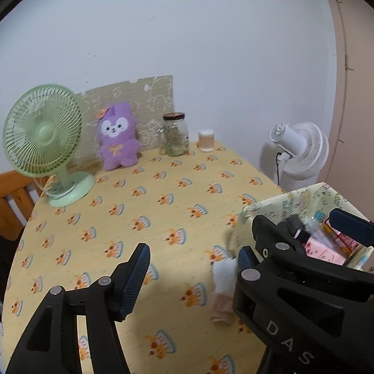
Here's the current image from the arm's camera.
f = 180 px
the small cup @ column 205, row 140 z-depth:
23.7 inches
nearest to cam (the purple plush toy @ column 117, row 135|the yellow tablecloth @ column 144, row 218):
the yellow tablecloth
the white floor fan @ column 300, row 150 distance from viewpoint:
25.8 inches
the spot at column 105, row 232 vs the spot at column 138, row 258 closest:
the spot at column 138, row 258
